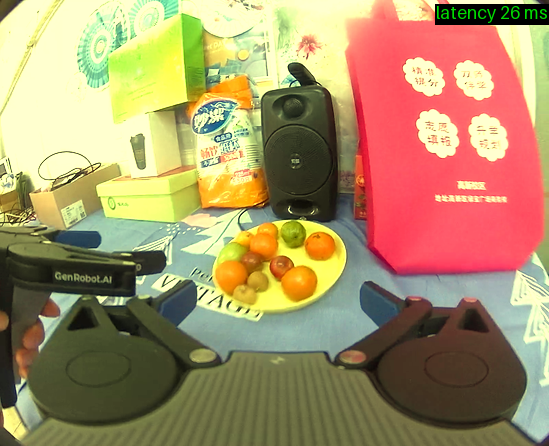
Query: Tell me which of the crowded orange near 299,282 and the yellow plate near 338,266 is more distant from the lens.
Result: the yellow plate
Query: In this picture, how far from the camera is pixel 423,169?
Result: around 12.0 in
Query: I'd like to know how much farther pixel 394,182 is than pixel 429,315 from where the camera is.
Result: around 9.4 in
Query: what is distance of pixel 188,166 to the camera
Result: around 24.4 in
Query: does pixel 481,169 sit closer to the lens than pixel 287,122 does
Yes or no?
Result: yes
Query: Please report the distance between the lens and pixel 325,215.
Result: around 18.2 in
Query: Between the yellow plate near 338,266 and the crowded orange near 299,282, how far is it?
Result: around 3.0 in
